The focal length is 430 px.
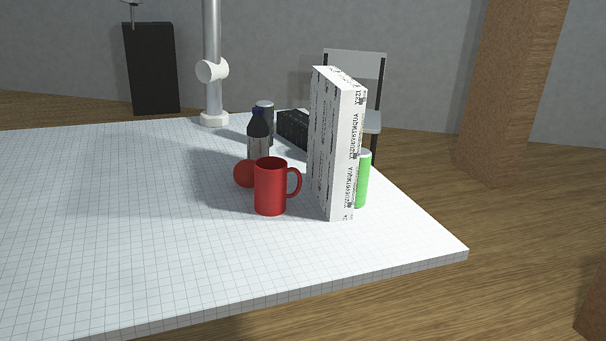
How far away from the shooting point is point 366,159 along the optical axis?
93.3 cm

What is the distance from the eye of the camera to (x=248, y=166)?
1.02m

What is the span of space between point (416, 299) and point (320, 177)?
125.2 cm

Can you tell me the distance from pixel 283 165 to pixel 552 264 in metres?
1.96

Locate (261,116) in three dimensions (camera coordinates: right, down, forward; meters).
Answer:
(-0.104, -0.135, 1.075)

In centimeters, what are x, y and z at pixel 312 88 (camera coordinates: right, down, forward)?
(2.2, -18.7, 97.8)

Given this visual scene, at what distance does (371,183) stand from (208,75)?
61.3 centimetres

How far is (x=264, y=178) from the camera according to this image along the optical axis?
0.90 m

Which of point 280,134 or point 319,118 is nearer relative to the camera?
point 319,118

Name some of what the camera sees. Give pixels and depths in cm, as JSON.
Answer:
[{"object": "bottle", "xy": [258, 135], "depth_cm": 107.6}, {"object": "mug", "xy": [272, 185], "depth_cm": 90.7}, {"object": "box", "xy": [335, 140], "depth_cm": 85.6}]

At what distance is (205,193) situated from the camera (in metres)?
1.02

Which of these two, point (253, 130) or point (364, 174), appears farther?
point (253, 130)

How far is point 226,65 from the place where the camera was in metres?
1.36

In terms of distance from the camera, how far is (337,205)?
36.09 inches

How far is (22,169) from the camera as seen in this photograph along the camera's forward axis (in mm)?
1083

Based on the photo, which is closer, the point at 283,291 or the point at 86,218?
the point at 283,291

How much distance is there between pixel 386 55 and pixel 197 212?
2.20 m

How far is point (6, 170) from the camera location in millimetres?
1072
